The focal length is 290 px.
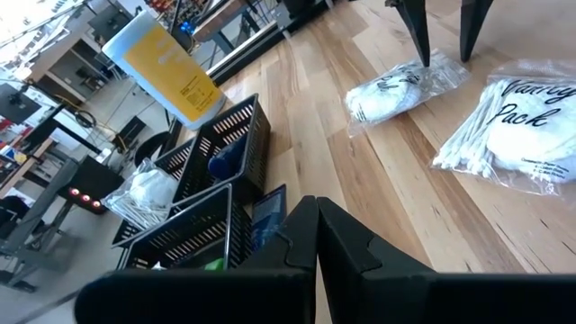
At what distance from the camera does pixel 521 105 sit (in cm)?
19.9

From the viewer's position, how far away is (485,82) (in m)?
0.258

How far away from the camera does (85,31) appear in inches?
181.35

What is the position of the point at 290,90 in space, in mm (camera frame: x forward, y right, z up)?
(475, 0, 121)

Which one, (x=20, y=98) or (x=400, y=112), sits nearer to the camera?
(x=400, y=112)

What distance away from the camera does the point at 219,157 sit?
0.356 meters

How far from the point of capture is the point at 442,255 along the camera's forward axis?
193mm

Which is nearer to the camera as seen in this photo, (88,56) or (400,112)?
(400,112)

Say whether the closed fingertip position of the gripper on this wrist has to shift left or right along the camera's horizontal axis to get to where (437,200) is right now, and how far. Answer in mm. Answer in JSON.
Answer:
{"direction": "right", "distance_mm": 101}

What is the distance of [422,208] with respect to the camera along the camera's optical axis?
22.1 cm

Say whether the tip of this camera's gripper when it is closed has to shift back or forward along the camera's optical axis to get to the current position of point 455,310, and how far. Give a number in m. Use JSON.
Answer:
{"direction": "back", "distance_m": 0.075}

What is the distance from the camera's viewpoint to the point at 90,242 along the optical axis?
2.968 metres

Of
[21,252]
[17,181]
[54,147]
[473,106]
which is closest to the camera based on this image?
[473,106]

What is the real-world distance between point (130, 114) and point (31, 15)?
184.2 centimetres

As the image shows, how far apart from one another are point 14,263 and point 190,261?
161.54 inches

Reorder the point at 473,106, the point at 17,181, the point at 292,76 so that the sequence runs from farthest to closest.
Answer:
the point at 17,181 → the point at 292,76 → the point at 473,106

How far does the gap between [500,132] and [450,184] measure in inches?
1.90

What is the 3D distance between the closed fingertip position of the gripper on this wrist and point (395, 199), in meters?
0.151

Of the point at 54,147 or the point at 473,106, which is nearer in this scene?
the point at 473,106

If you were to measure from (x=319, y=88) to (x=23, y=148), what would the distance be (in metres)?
4.116

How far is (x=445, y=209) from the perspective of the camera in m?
0.210

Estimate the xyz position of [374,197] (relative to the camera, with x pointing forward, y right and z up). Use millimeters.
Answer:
(253, 73, -28)

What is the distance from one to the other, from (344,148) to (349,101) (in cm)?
5.2

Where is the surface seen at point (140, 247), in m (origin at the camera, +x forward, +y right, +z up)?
(0.337, -0.174, -0.096)

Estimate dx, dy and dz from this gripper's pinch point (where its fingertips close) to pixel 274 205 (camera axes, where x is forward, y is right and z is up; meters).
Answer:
(0.190, -0.027, -0.023)

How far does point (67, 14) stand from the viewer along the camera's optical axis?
445.9 centimetres

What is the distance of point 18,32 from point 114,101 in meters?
1.460
